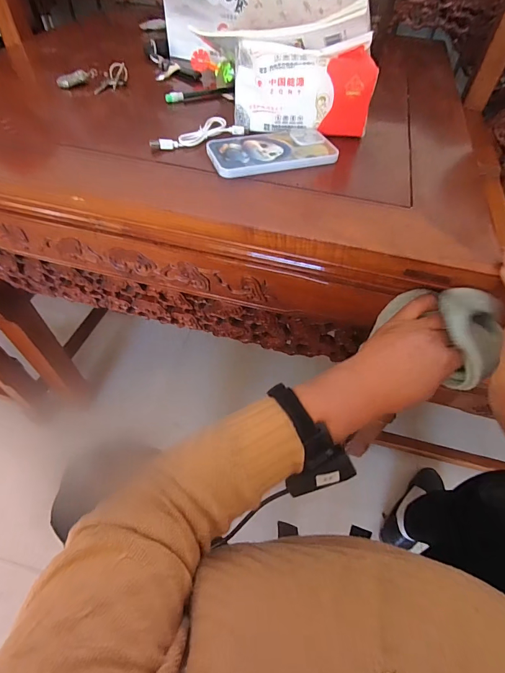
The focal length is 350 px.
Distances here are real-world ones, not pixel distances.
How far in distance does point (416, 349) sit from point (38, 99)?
3.070 ft

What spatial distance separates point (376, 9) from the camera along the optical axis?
0.53 m

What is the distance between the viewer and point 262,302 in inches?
17.81

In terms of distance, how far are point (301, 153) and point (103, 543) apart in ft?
1.47

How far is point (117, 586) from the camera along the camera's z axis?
222 mm

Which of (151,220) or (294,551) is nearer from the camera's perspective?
(294,551)

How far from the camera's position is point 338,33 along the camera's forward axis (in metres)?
0.43

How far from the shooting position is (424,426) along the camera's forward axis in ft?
3.91

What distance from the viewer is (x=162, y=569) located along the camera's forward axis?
0.24 m

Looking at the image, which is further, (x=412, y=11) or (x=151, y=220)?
(x=412, y=11)

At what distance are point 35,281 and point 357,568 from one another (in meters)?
0.61

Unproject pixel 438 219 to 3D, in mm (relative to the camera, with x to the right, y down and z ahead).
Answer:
(197, -124, 369)

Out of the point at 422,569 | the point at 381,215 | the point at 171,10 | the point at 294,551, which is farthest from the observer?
the point at 171,10

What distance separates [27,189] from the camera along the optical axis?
40.8 cm

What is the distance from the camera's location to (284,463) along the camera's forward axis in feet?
1.01

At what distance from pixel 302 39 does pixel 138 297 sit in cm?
41.5

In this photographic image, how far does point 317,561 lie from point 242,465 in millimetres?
106

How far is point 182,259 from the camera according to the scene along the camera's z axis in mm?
436

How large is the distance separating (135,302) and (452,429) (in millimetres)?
1080

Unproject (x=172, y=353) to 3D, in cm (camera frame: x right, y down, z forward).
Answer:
(-29.5, 6.3, 127.6)

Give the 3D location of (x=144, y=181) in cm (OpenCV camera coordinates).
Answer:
(-12.6, -18.1, 40.5)

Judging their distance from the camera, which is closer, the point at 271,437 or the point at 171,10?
the point at 271,437

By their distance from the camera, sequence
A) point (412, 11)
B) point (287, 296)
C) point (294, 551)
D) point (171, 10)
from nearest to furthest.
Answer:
point (294, 551) < point (287, 296) < point (171, 10) < point (412, 11)
